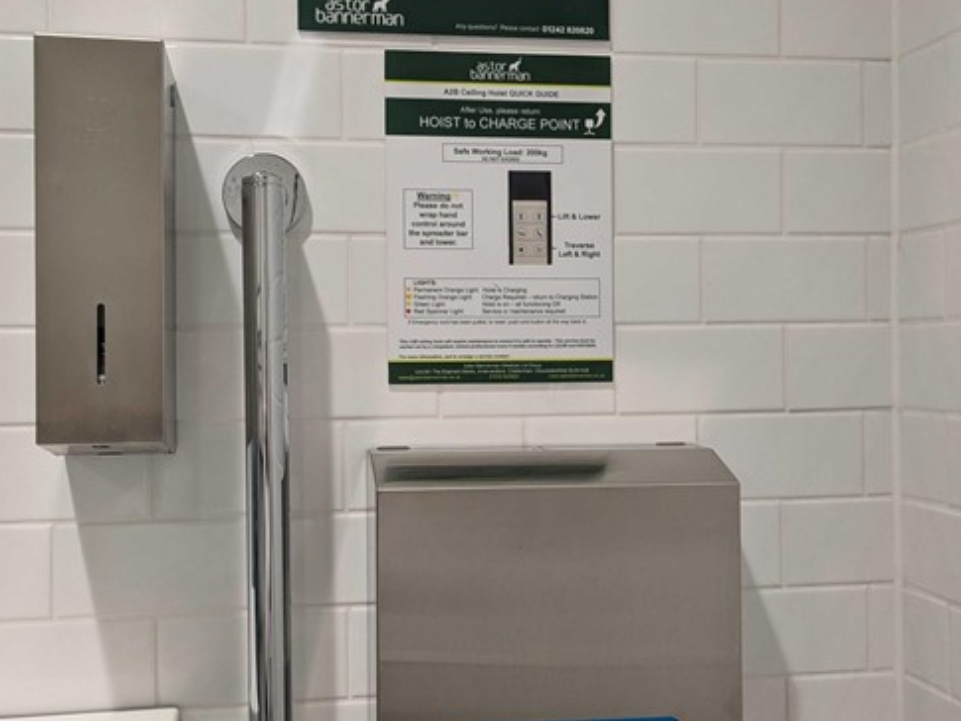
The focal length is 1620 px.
Prompt: What distance separates the vertical chrome grab rail from the camera? Tell me briefly.
Response: Maybe 1.29 m.

Prompt: depth of the stainless steel hand towel dispenser @ column 557, row 684
Answer in a sentence.
Response: It's about 1.30 m away.

Prompt: From where this photo was taken, how far away is the stainless steel soap dispenser @ column 102, row 246? Tell me briefly.
Response: Depth: 1.25 m.

Prompt: Give me the depth of the white instruction poster. Answer in a sentence.
Response: Its depth is about 1.43 m.

Prompt: Depth to point column 203, row 113, please. Tell me briefly.
Response: Roughly 1.39 m.

Prompt: What distance is there between the stainless steel hand towel dispenser @ column 557, row 684 and the white instruction poster @ column 500, row 218? Tell me briefly.
Response: Close to 0.41 m.

Prompt: How far does the camera sit from point column 444, row 175? Tell me briefly.
Response: 1.42 m from the camera.

Prompt: From where this photo was taken, how far away is point column 496, row 424? Tell me briefly.
Response: 1.43 m from the camera.

